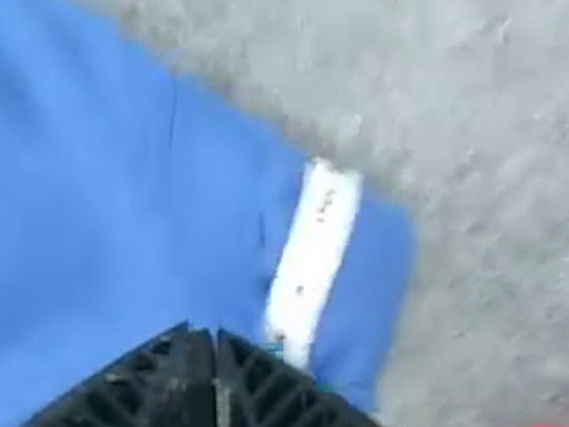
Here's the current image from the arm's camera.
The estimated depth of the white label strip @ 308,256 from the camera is 211 millimeters.
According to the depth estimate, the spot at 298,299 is 212 millimeters from the camera.
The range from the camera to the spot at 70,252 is 203 millimeters.
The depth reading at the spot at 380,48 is 216 millimeters.
